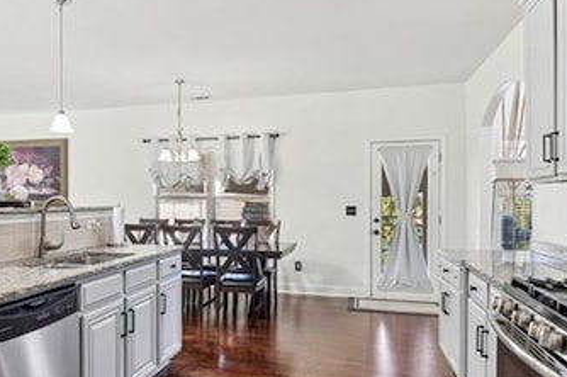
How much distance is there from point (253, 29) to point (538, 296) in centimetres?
292

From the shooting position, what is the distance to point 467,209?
5.97 meters

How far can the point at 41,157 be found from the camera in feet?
23.7

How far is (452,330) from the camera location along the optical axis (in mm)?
3297

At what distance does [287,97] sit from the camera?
652 centimetres

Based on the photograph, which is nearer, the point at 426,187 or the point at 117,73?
the point at 117,73

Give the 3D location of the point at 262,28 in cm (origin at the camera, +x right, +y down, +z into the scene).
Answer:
(-20, -127, 393)

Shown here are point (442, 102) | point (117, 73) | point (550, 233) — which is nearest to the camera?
point (550, 233)

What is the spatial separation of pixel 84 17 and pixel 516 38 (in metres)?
3.38

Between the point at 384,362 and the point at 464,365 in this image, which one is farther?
the point at 384,362

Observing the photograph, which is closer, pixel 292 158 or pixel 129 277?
pixel 129 277

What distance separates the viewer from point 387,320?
202 inches

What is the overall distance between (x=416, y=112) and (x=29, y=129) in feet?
18.9

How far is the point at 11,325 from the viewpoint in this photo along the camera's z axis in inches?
67.1

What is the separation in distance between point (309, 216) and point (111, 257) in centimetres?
375

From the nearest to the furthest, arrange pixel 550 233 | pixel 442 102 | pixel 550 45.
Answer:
pixel 550 45 → pixel 550 233 → pixel 442 102

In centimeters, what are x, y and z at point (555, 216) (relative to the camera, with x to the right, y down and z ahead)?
(170, 19, 342)

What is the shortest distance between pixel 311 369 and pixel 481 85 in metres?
3.48

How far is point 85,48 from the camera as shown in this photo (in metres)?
4.24

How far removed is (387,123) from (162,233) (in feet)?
10.1

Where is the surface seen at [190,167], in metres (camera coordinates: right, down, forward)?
(-1.31, -0.29, 6.63)

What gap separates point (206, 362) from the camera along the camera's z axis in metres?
3.60

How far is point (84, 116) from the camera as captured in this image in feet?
23.3
